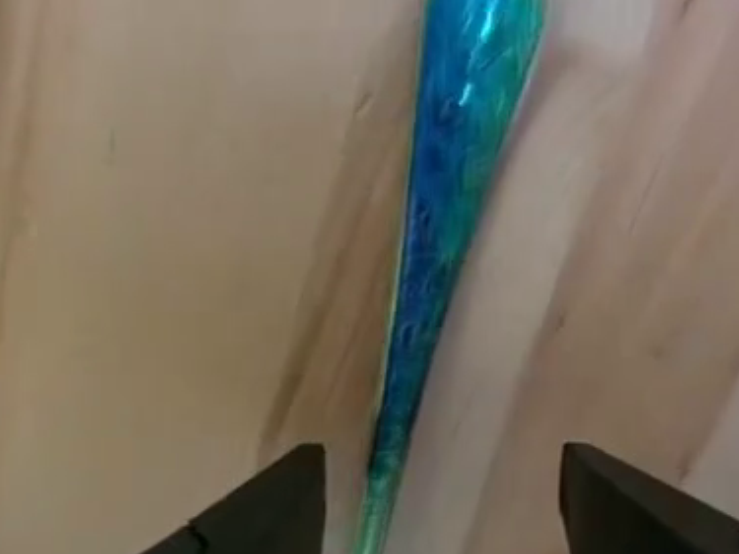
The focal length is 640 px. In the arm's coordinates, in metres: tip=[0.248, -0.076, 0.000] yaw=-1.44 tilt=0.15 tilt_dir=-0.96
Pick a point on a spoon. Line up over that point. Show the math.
Spoon: pixel (432, 292)
Spot straight below the gripper: (433, 438)
Gap right in the picture ≈ -0.001 m
Gap up in the picture ≈ 0.028 m
Picture right, in the arm's axes = (cos(yaw), sin(yaw)) = (cos(-1.44), sin(-1.44)) = (0.130, -0.991)
Picture up, in the arm's axes = (-sin(yaw), cos(yaw)) = (0.991, 0.130)
Move = gap right * picture right + gap up * picture up = -0.001 * (0.130, -0.991) + 0.028 * (0.991, 0.130) = (0.028, 0.005) m
New position = tip + move = (0.248, -0.076) + (0.028, 0.005) = (0.276, -0.071) m
Length of the move = sqrt(0.028^2 + 0.005^2) = 0.028 m
Lined up already (within 0.02 m)? 0.028 >= 0.02, so no
